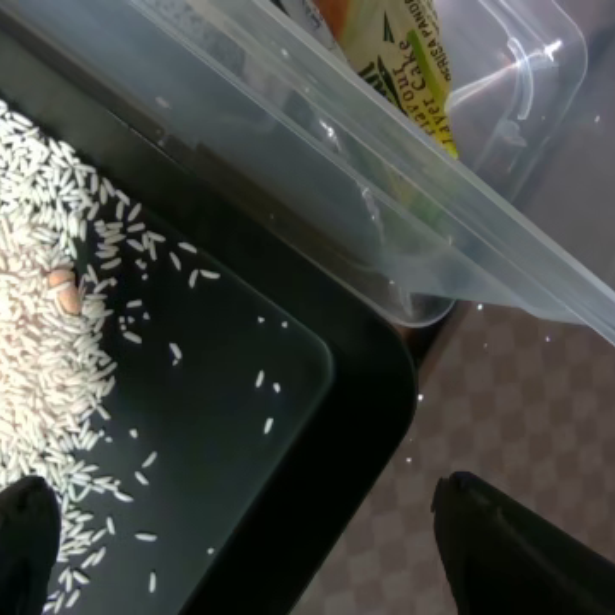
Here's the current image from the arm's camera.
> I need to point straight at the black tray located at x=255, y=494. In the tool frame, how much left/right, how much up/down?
right 0.2in; down 3.1in
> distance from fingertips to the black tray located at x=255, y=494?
4.5in
